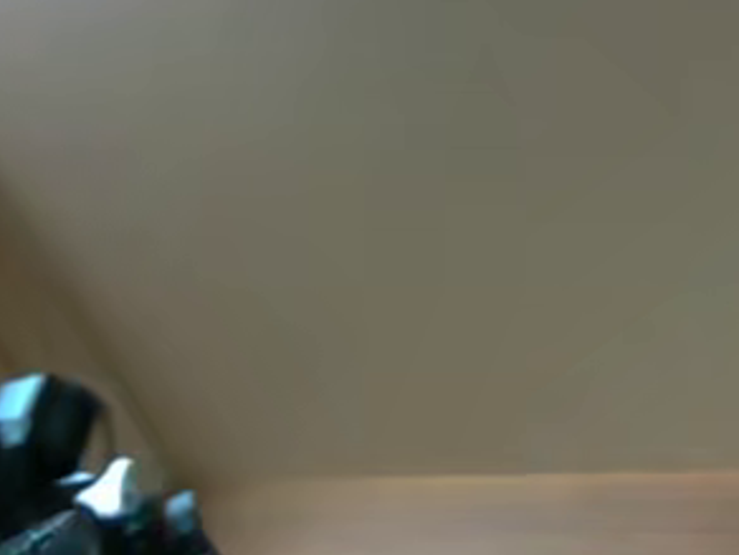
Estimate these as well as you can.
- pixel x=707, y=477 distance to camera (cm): 84.3
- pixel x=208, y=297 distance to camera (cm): 107.9
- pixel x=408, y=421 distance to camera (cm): 102.9
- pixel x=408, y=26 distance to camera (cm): 75.6
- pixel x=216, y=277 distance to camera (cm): 105.4
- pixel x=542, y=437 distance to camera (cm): 93.9
